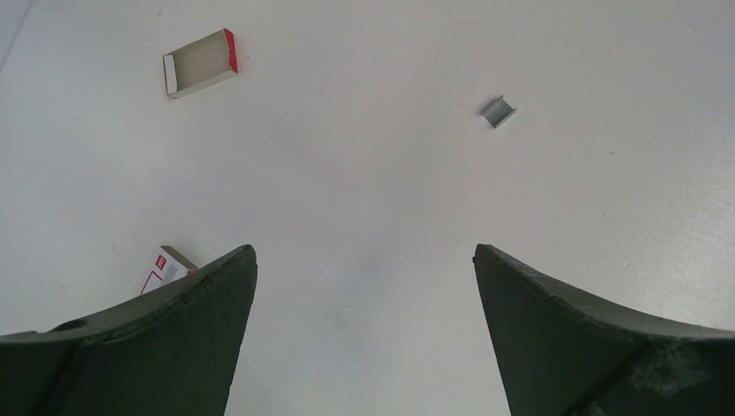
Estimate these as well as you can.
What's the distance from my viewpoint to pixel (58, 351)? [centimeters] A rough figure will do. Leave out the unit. 5
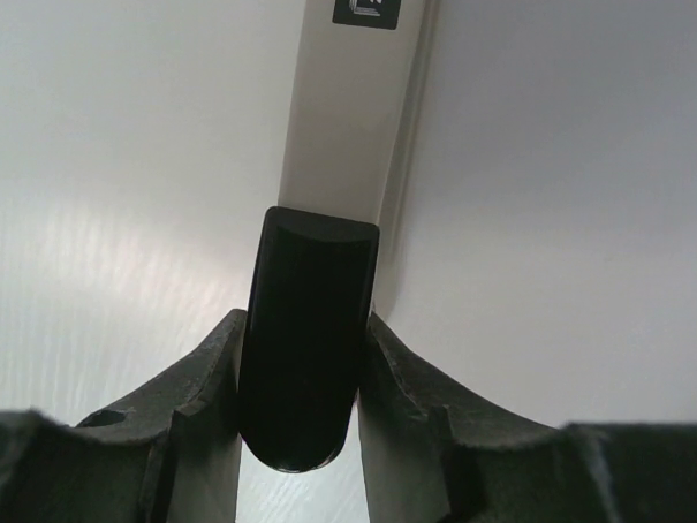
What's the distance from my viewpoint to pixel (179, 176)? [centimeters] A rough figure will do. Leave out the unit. 17
